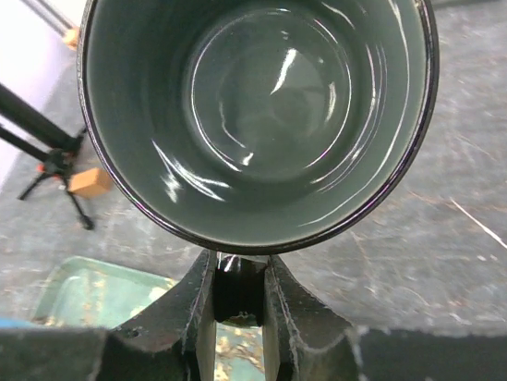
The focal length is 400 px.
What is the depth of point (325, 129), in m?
0.13
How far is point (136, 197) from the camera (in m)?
0.11
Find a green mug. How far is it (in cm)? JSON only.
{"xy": [259, 90], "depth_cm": 13.7}
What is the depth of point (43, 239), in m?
0.56
